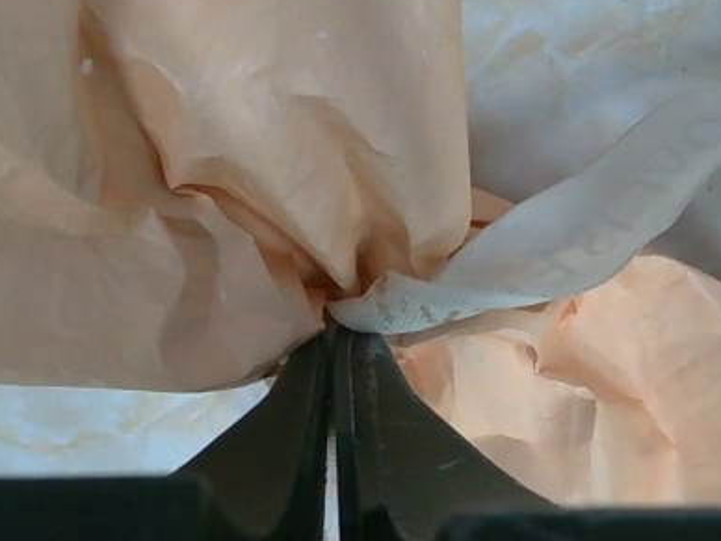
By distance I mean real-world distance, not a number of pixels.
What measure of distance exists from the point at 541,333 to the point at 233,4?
0.088 m

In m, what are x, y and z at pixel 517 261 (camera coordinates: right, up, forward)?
(0.028, 0.002, 0.143)

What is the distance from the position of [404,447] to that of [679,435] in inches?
4.21

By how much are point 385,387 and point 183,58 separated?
0.056 meters

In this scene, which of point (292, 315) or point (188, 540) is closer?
point (188, 540)

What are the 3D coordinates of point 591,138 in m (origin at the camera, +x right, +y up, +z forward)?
(0.055, 0.031, 0.190)

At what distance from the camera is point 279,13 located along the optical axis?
0.116 m

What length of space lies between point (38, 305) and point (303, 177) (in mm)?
44

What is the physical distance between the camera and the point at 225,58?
0.383 ft

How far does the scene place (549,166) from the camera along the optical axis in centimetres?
19.3

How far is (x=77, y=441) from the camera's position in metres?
0.217

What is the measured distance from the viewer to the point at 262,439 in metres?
0.093

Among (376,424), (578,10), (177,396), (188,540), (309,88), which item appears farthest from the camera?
(177,396)

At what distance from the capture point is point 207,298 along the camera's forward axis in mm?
127

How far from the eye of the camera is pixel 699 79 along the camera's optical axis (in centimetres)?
18.6

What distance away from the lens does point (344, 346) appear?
137 millimetres

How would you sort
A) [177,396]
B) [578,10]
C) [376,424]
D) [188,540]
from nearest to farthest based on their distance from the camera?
[188,540] < [376,424] < [578,10] < [177,396]

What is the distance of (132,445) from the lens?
0.219 m

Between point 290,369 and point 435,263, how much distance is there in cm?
3.5

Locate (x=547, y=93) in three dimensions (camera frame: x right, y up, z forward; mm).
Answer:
(43, 41, 185)

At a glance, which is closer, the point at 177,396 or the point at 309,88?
the point at 309,88
